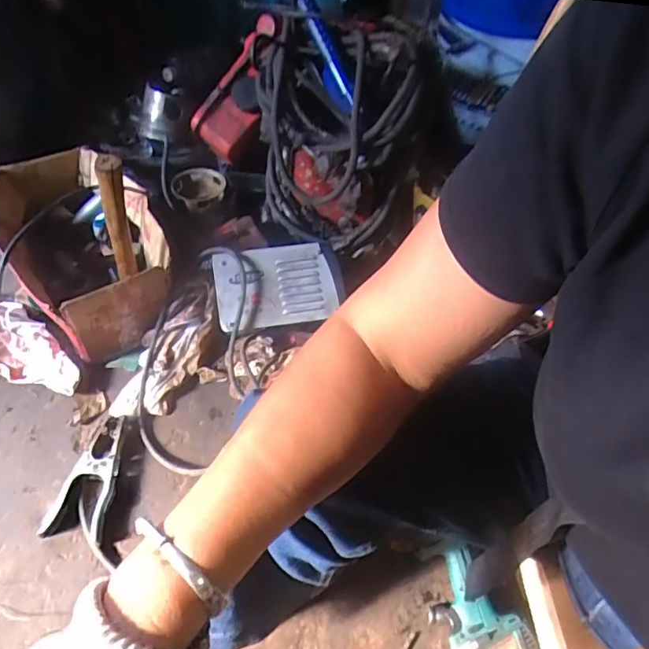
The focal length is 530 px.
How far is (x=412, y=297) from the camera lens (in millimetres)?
290

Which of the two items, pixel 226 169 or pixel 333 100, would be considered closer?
pixel 333 100

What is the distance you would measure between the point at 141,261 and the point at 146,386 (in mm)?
304

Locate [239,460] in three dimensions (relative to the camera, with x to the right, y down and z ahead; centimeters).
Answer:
(-4.7, 7.5, 29.2)

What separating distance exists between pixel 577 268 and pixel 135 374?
0.818m

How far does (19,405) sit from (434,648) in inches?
29.13

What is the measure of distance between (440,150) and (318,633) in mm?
805

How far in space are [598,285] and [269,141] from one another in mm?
880

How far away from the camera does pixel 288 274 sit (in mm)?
921

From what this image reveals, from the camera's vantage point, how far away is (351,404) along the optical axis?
0.310 m

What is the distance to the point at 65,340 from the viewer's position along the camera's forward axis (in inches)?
37.20

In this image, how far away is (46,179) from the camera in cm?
103.5

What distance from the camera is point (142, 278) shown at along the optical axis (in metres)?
0.865

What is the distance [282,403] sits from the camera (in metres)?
0.307

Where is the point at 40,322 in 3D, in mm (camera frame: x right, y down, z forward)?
(-513, -4, 950)

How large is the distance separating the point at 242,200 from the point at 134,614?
952mm

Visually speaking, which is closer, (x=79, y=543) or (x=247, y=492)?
(x=247, y=492)

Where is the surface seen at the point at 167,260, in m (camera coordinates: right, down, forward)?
(-0.261, -0.107, 0.877)

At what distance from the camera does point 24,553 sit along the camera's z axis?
73.9 centimetres

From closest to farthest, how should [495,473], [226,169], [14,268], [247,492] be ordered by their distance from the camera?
[247,492] < [495,473] < [14,268] < [226,169]

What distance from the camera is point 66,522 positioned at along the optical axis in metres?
0.766

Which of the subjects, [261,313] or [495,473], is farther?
[261,313]

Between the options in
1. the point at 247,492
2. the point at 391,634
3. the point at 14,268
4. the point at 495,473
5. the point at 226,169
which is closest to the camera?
the point at 247,492
